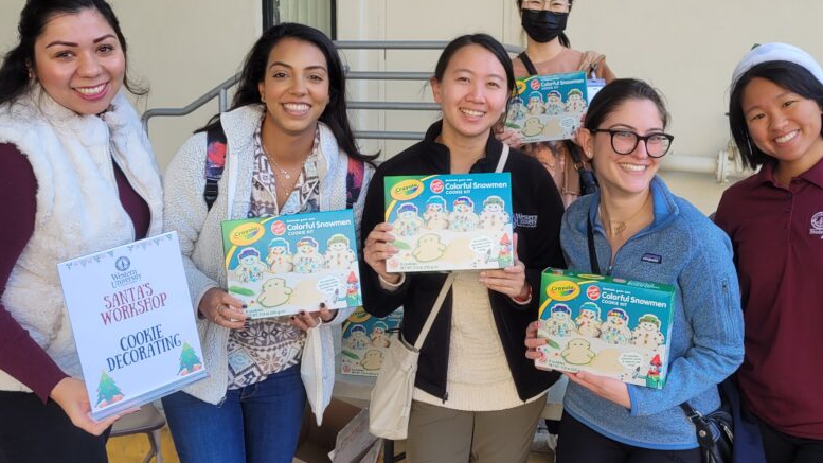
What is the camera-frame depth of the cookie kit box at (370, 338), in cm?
293.9
